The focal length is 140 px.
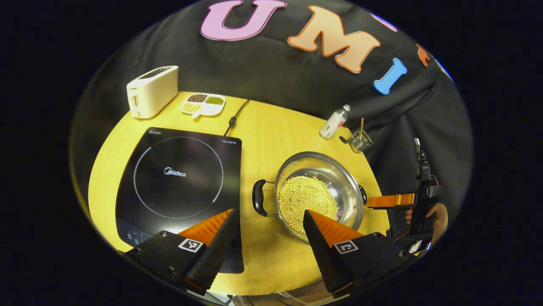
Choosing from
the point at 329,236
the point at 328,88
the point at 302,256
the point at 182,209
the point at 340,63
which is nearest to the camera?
the point at 329,236

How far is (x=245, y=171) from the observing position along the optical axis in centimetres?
32.8

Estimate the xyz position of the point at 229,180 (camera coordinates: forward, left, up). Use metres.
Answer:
(0.254, 0.083, -0.055)

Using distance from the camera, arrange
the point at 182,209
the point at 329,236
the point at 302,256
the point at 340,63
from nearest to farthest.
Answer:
1. the point at 329,236
2. the point at 182,209
3. the point at 302,256
4. the point at 340,63

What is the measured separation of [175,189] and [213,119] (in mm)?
291

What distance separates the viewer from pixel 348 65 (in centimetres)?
36.7

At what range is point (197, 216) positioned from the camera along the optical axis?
184mm

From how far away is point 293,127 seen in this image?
51.6 cm

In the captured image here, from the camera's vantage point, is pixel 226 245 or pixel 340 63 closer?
pixel 226 245

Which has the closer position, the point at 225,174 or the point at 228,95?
the point at 225,174

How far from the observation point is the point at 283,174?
0.935 ft

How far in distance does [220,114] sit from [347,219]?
53.2cm

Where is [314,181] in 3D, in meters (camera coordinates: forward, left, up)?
(0.342, -0.115, -0.076)

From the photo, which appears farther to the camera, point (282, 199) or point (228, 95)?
point (228, 95)

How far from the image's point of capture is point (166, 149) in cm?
23.6

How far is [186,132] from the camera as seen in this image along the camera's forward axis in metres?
0.280

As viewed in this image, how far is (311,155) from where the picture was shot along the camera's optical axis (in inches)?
12.82

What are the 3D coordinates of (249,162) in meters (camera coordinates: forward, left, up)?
(0.350, 0.059, -0.018)

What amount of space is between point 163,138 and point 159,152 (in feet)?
0.153

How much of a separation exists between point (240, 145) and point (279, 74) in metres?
0.373

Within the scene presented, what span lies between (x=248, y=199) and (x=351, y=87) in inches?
25.83

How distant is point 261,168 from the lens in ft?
1.146

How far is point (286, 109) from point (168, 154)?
1.717 feet
